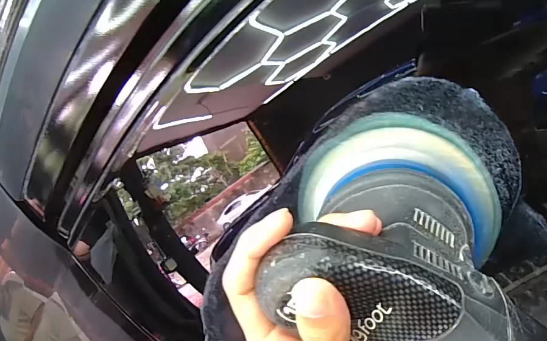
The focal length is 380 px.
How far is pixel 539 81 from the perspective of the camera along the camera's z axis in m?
0.412

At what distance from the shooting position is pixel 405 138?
217 millimetres

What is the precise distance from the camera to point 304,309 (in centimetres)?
12.9

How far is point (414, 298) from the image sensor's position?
0.139 m

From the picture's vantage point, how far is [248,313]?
16.1 centimetres

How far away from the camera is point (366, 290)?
0.456 ft

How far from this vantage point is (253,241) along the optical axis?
15.4 cm

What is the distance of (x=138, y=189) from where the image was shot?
1311 mm

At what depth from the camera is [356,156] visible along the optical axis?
0.228 m
